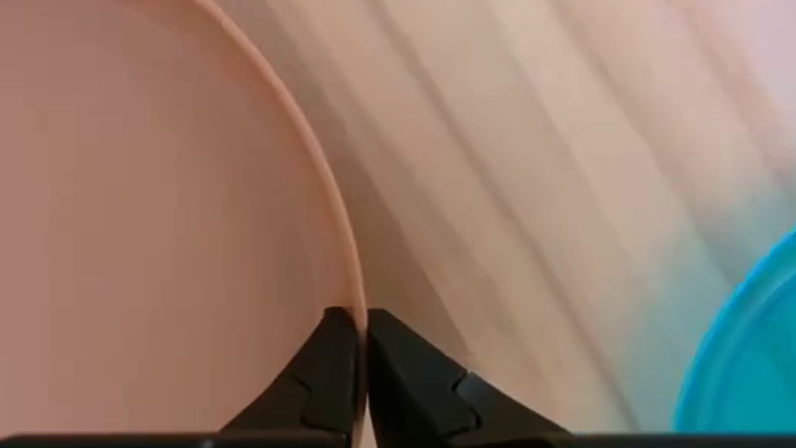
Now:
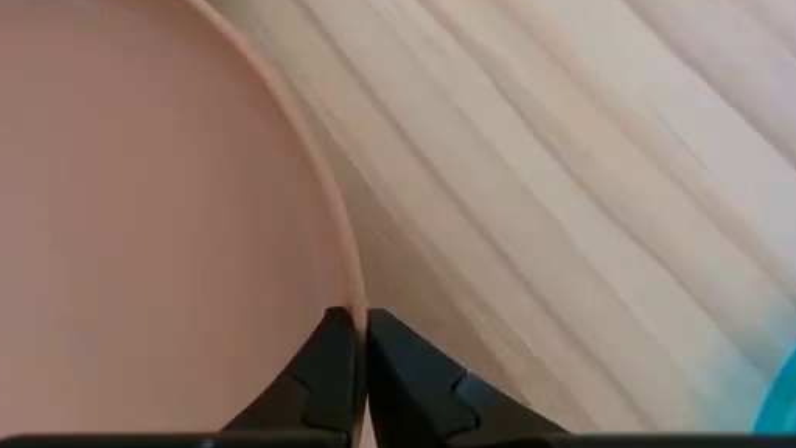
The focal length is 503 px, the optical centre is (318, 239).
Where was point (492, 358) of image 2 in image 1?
[382, 241]
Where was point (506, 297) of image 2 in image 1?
[410, 161]
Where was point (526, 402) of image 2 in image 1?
[418, 299]
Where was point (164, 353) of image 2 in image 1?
out of view
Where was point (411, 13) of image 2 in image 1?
out of view
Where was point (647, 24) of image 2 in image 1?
out of view
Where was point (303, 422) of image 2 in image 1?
on the gripper
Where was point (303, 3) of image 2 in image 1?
out of view
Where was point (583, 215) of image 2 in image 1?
[528, 55]
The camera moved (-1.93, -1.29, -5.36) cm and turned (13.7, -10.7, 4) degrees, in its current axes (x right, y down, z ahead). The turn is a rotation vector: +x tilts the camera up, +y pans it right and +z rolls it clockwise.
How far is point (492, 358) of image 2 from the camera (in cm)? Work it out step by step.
Match in image 1: (382, 241)
Lens distortion: small
Without the rotation = (382, 241) rotated by (-13.7, 10.7, -4) degrees = (489, 358)
Shift in x = 489 − 492 = -3 px, too small to triangulate
Depth ≈ 17.6 cm
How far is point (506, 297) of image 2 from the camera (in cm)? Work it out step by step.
Match in image 1: (410, 161)
Lens distortion: small
Without the rotation = (410, 161) rotated by (-13.7, 10.7, -4) degrees = (509, 271)
Shift in y = 271 − 297 = -26 px
Pixels from centre = 271 − 239 = 32 px
Depth = (focal length × move down − pixels from centre × move ahead) ÷ shift = (503 × (-1.29) − 32 × (-5.36)) ÷ (-26) = (-648.87 − (-171.52)) ÷ (-26) = -477.35 ÷ (-26) = 18.4 cm
